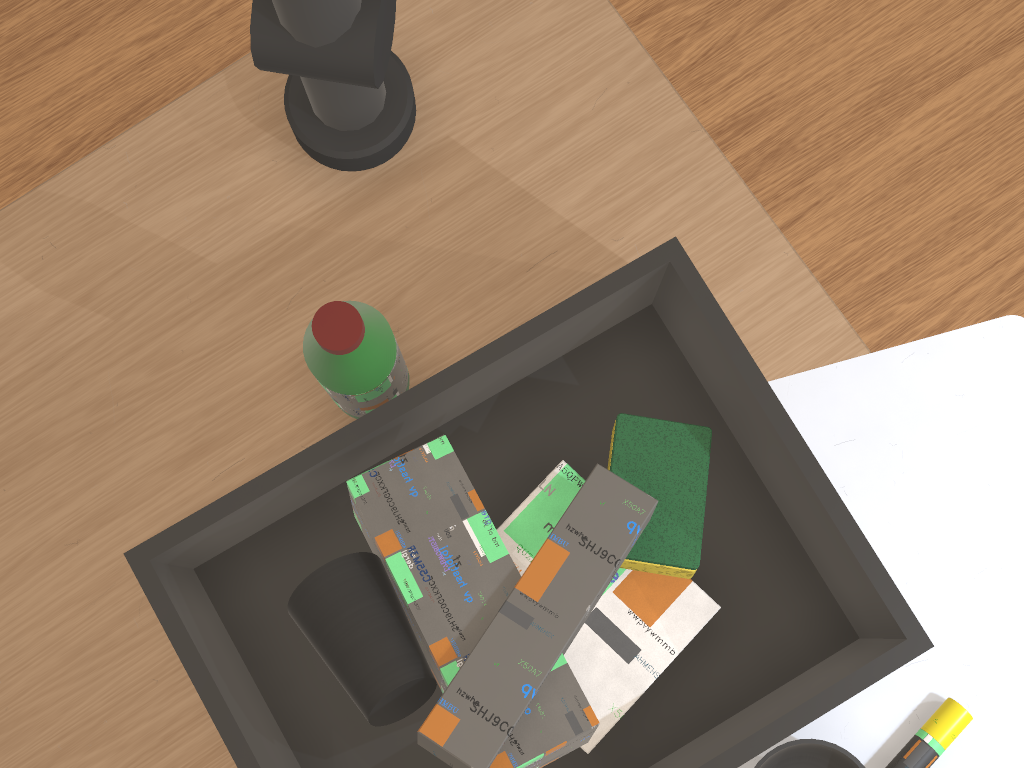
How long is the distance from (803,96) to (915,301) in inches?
12.05

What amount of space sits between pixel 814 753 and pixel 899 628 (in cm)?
13.6

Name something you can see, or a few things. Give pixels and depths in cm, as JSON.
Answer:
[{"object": "cup", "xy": [364, 636], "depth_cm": 81.2}, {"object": "box", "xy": [459, 586], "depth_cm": 82.9}]

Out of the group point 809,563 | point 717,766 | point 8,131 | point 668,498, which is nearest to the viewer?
point 717,766

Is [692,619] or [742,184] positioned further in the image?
[742,184]

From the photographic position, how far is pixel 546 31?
3.397 feet

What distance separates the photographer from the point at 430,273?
100.2 cm

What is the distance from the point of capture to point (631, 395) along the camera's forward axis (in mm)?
982

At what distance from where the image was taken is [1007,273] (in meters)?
1.757

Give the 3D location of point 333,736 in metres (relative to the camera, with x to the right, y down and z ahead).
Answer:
(-0.122, 0.241, 0.941)

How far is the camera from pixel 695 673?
94.8cm

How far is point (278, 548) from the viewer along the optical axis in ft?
3.162

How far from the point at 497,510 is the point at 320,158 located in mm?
286

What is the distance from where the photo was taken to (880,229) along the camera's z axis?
1767 mm

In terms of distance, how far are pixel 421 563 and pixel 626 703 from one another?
0.171 metres

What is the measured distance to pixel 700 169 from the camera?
3.332ft

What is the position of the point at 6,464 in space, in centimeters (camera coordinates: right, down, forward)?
(-36.0, 5.7, 97.8)

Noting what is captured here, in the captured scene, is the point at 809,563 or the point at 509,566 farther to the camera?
the point at 809,563
